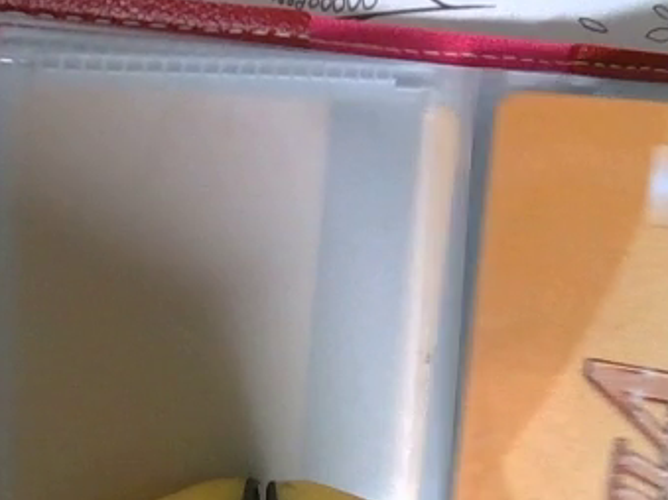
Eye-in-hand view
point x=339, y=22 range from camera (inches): 3.8
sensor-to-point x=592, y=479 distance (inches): 4.3
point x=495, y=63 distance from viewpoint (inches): 4.2
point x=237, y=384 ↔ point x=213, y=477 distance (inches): 0.5
